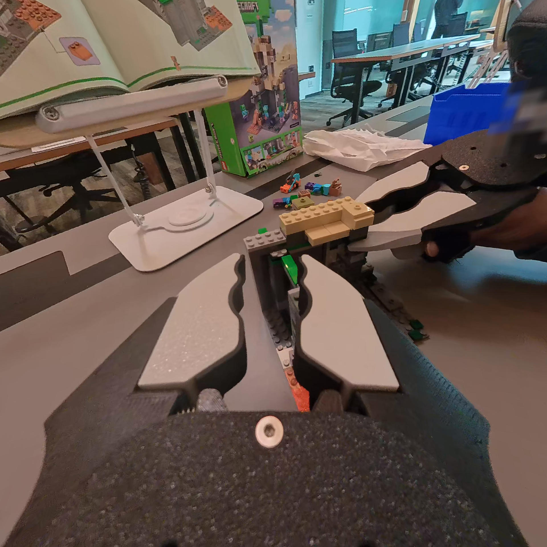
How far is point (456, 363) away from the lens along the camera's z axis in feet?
0.599

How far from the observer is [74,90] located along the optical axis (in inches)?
8.17

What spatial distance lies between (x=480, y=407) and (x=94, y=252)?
0.475 meters

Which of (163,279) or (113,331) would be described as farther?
(163,279)

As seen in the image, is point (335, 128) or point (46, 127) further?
point (335, 128)

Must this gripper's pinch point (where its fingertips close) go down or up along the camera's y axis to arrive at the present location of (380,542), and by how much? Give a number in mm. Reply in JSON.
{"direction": "down", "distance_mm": 52}

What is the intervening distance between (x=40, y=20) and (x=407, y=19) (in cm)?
579.4

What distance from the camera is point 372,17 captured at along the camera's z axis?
15.257ft

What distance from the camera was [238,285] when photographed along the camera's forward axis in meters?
0.100

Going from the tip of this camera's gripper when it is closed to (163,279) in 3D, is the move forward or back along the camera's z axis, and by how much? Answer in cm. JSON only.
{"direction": "forward", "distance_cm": 14.6}

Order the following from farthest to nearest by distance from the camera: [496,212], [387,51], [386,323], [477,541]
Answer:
[387,51], [496,212], [386,323], [477,541]

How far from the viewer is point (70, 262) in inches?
13.30

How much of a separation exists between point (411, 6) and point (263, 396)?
5.911m

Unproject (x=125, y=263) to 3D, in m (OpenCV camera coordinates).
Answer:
(-0.208, -0.014, 0.323)

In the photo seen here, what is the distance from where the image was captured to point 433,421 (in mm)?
55

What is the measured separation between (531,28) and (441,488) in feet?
0.707

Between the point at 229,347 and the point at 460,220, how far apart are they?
7.29 inches

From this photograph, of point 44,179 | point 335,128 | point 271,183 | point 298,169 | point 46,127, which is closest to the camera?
point 46,127

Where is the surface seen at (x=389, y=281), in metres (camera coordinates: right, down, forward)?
(0.126, 0.009, 0.250)

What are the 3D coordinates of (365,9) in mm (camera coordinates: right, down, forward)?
(1834, -5279, 4595)

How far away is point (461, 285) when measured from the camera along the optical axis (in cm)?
23.8

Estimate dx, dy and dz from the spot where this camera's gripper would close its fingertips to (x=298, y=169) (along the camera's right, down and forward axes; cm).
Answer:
(5.6, -22.2, 36.5)

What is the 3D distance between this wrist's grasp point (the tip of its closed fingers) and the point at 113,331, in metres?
0.204

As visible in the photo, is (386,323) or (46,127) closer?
(386,323)

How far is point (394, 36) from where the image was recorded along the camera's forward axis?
3.308m

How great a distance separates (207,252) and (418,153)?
26.6 cm

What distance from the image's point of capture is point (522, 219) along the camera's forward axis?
0.610 feet
